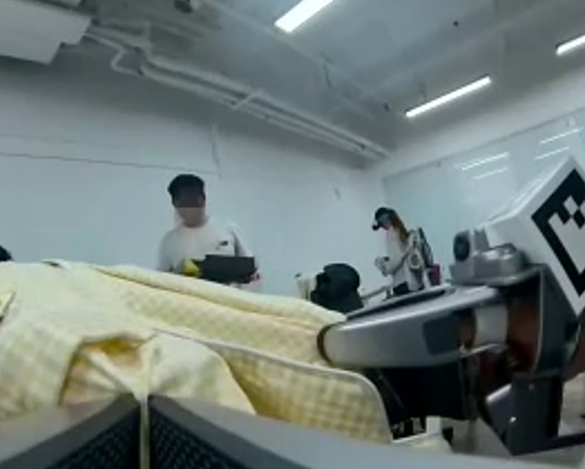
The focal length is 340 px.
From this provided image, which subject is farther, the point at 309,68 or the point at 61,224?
the point at 309,68

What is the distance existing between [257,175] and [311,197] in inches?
42.55

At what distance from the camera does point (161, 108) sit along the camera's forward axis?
9.288 feet

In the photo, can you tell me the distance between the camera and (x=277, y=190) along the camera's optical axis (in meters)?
4.053

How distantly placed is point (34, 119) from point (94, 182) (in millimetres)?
659

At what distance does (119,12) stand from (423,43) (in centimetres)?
391.0

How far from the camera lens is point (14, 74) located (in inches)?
66.93

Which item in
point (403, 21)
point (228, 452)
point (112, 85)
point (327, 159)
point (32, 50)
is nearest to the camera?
point (228, 452)

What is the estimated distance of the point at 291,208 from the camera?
422.7 centimetres

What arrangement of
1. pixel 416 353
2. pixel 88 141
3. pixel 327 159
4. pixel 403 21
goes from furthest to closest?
pixel 327 159 > pixel 403 21 > pixel 88 141 > pixel 416 353

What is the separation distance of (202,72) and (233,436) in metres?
2.892

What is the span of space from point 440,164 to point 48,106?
17.966ft

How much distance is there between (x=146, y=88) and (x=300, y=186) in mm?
2346

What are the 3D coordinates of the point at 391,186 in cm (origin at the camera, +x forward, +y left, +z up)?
(598.3, -166.9, 77.9)

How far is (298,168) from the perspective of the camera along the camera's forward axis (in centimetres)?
453.6

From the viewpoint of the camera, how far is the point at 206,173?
3.149m

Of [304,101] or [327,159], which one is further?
[327,159]

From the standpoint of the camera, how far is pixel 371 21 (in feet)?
12.235

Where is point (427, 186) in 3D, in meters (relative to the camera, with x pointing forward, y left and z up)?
(5.682, -2.162, 0.734)

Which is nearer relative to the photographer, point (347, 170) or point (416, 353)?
point (416, 353)

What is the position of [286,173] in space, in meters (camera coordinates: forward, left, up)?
(4.297, 0.051, 0.756)

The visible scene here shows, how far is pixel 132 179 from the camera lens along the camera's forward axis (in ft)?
8.025

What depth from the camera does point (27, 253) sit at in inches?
65.38
